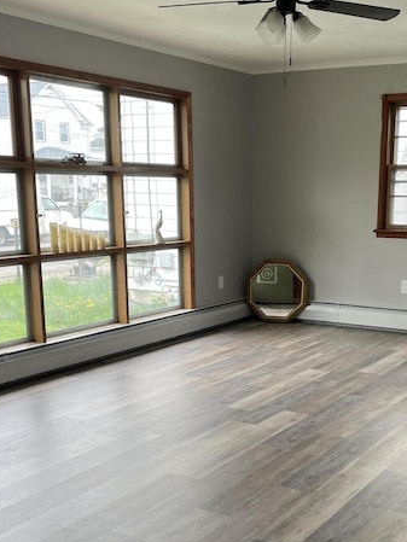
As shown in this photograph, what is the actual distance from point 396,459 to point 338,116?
444cm

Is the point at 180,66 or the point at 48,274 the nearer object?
the point at 48,274

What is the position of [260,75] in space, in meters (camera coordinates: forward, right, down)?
(7.88, 0.60, -2.02)

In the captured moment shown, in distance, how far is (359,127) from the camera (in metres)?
7.27

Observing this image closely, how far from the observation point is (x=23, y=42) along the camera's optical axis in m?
5.41

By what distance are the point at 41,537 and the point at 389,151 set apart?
5335 mm

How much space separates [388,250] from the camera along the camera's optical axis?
720 cm

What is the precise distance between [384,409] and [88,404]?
1943mm

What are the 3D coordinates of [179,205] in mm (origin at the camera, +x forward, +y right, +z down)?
(7138, -221, -609)

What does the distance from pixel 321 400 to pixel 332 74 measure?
12.5ft

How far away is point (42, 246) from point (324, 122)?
3.27m

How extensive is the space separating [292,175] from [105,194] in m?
2.26

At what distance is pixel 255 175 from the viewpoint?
8.00 meters

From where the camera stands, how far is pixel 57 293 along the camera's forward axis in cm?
593

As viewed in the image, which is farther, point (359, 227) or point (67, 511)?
point (359, 227)

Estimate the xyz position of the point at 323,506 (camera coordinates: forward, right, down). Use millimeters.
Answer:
(3200, 541, 1067)

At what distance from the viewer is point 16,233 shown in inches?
218

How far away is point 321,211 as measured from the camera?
759 cm

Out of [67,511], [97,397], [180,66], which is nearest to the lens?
[67,511]

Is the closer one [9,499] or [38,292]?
[9,499]

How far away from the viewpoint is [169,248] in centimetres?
696

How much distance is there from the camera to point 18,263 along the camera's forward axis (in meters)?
5.50

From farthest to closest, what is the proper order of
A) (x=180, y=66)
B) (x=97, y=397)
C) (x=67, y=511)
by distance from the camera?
(x=180, y=66) → (x=97, y=397) → (x=67, y=511)
